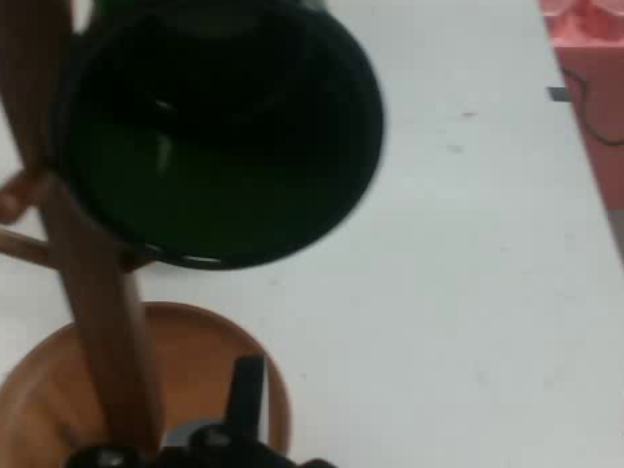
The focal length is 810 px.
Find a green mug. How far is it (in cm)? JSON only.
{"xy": [218, 120], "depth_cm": 27.6}
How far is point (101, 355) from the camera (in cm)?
33.3
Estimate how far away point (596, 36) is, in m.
1.144
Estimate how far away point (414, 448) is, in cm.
40.5
